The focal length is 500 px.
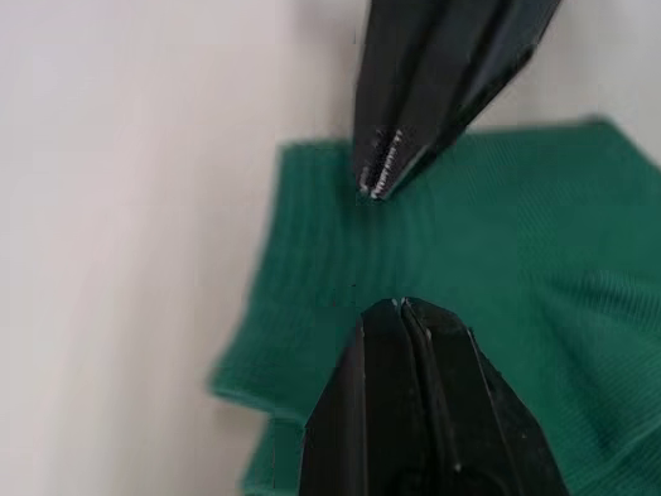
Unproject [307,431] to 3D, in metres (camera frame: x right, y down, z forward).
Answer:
(-0.003, 0.026, 0.070)

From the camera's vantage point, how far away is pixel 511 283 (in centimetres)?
11.2

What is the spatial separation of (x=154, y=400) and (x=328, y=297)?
6.3cm

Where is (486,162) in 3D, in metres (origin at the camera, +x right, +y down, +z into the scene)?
(0.039, -0.022, 0.123)

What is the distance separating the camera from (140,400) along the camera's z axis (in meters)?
0.14

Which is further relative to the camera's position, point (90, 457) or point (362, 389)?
point (90, 457)

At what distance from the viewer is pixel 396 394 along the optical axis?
0.213 feet

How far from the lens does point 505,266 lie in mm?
113

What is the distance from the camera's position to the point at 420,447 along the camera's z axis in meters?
0.06

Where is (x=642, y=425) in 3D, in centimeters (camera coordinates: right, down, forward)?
(6.1, 3.5, 9.2)

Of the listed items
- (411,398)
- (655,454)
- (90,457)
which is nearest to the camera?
(411,398)

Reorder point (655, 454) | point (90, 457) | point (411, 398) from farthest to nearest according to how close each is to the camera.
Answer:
point (90, 457)
point (655, 454)
point (411, 398)

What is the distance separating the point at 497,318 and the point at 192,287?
88 millimetres

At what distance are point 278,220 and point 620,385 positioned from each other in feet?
0.27

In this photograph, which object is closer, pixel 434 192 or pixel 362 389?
pixel 362 389

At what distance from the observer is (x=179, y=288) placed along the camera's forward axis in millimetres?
149

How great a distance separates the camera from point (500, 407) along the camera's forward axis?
0.211 feet

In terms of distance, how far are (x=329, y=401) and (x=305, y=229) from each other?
5.2 cm

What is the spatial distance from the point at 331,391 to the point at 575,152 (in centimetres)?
9.5

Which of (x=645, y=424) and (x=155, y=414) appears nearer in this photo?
(x=645, y=424)

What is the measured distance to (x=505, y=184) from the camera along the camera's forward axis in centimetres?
12.1

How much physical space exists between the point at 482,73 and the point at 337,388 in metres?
0.06

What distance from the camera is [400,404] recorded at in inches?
2.51
